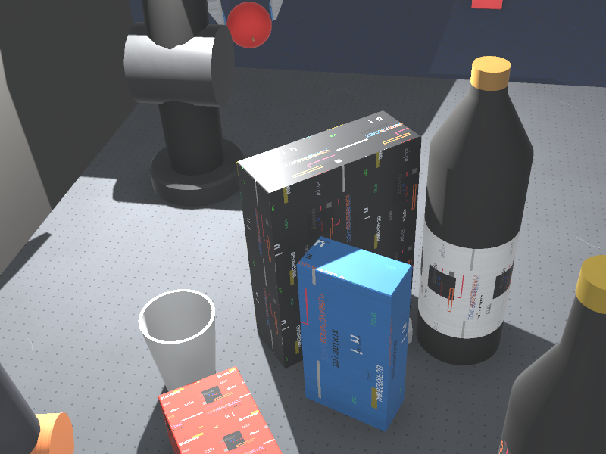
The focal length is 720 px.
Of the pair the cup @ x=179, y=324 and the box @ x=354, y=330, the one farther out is the cup.
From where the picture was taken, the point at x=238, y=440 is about 59.8cm away.
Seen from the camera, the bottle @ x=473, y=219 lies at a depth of 61.9cm.
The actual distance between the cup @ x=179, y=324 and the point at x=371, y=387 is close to 20.5cm.
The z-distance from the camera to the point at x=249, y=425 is 60.8cm.
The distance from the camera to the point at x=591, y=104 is 113.8cm.
